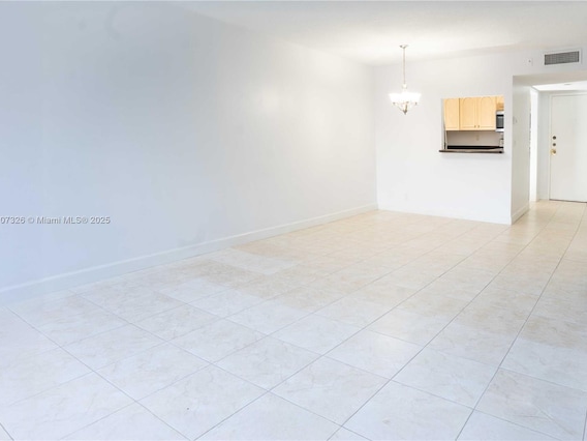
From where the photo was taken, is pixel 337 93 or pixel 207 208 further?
pixel 337 93

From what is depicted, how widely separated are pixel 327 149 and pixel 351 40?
5.46ft

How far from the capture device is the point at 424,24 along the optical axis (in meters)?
4.66

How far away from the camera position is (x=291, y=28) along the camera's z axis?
500cm

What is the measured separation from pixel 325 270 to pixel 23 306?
2.60 metres

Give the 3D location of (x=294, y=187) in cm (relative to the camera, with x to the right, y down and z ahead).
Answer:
(1, -46, 617)

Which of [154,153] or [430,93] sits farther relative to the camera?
[430,93]

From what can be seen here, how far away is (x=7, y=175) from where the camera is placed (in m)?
3.63

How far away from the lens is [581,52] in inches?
219

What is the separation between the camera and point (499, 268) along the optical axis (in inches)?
166

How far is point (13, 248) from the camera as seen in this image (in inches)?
147

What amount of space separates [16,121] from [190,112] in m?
1.65

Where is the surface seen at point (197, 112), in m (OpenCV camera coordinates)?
(-1.04, -1.18, 4.83)

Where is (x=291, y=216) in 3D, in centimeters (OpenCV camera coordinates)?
(-2, -5, 620)

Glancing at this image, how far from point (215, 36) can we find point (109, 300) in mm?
3017

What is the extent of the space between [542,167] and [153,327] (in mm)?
8332

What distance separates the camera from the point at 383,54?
6.32 meters

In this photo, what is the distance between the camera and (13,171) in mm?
3652

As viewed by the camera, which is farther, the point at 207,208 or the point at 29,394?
the point at 207,208

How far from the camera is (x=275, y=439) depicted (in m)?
1.92

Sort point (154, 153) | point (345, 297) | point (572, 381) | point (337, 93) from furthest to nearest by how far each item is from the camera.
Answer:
point (337, 93)
point (154, 153)
point (345, 297)
point (572, 381)

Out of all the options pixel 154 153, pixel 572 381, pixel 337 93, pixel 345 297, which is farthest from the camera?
pixel 337 93

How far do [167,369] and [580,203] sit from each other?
8.38 meters
